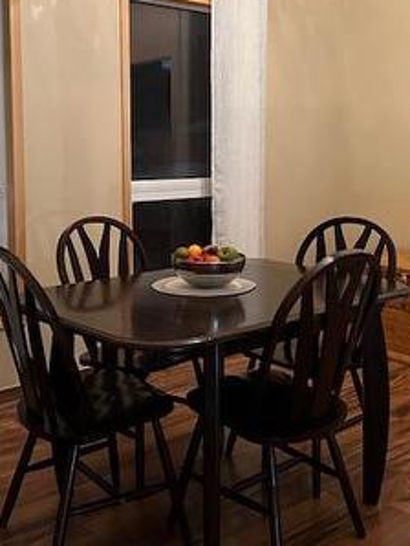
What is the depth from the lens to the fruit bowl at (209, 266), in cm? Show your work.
Edges: (172, 264), (244, 268)
Real size across the view ≈ 23.5 cm
Apparent size = sqrt((244 - 172)^2 + (268 - 264)^2) = 72 px
Focal length ≈ 700 px
Distance = focal length * real size / apparent size = 700 * 23.5 / 72 = 228.5 cm
